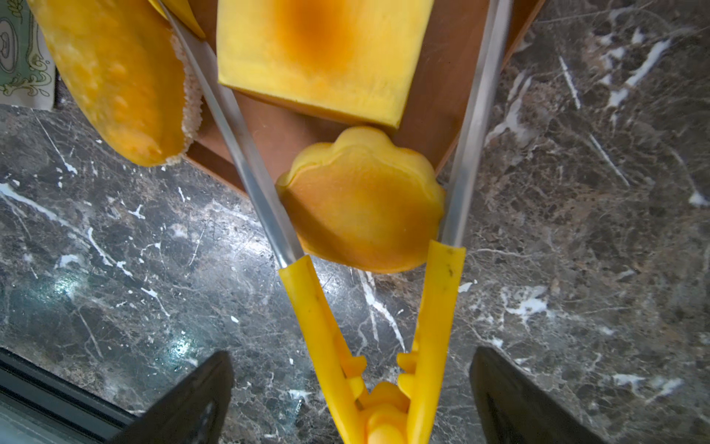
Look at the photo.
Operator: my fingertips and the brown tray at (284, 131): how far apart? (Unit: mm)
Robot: 134 mm
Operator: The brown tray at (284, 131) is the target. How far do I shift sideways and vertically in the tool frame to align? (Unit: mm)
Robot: 47 mm left; 63 mm up
